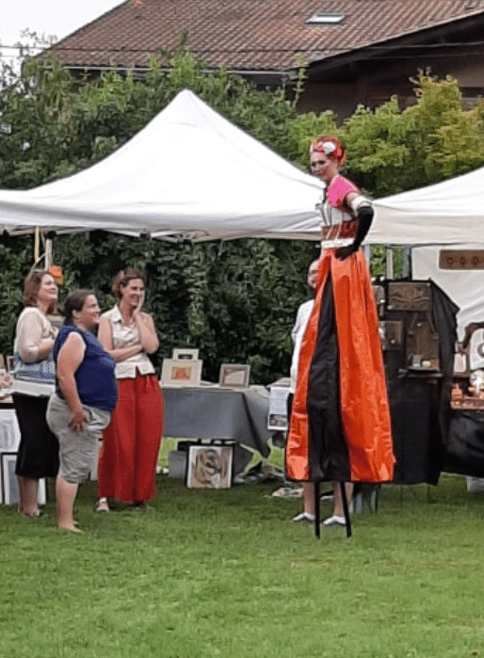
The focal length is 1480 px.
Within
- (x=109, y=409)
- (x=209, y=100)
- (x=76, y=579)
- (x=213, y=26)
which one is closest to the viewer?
(x=76, y=579)

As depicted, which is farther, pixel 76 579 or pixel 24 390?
pixel 24 390

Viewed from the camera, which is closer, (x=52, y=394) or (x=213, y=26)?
(x=52, y=394)

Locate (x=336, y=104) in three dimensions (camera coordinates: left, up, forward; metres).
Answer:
(-1.73, 4.10, 27.13)

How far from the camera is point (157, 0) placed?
117 feet

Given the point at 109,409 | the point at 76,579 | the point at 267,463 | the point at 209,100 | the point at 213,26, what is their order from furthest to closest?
1. the point at 213,26
2. the point at 209,100
3. the point at 267,463
4. the point at 109,409
5. the point at 76,579

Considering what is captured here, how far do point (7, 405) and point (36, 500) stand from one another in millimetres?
817

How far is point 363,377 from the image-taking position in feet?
25.9

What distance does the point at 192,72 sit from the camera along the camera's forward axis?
1781 centimetres

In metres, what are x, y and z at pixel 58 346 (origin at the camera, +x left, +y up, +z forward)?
(1.03, -0.10, 8.33)

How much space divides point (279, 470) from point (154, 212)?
292 cm

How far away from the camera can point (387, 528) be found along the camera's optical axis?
28.9 feet

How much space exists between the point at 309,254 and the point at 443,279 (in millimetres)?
2251

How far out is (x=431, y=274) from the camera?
49.3 feet

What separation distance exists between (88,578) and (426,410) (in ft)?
10.9

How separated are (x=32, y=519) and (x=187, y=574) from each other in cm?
214

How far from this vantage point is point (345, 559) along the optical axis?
767 cm

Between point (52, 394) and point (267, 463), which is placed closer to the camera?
point (52, 394)

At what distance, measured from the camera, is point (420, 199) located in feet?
31.2

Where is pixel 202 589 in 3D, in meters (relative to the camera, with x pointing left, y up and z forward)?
(0.18, -1.20, 6.83)

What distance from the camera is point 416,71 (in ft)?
85.3

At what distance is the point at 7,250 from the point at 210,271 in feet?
7.49

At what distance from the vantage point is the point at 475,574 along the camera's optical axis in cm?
728
